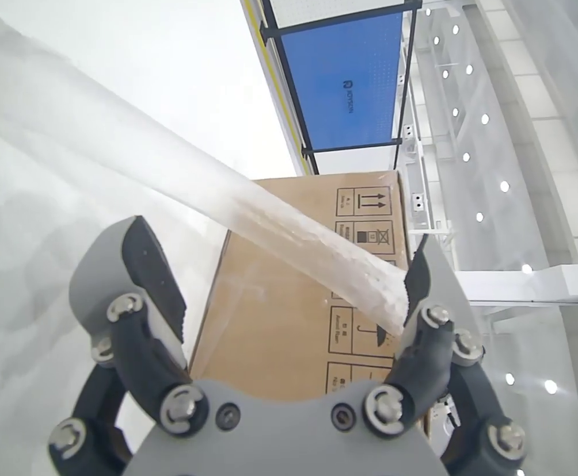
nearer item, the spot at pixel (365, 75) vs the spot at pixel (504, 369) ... the spot at pixel (365, 75)
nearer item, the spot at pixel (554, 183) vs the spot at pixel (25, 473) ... the spot at pixel (25, 473)
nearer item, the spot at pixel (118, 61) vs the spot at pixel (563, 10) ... the spot at pixel (118, 61)
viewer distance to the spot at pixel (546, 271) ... 4.66 m
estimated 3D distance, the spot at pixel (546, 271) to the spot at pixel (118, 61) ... 6.49 m
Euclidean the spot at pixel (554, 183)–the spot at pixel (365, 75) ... 4.76 m
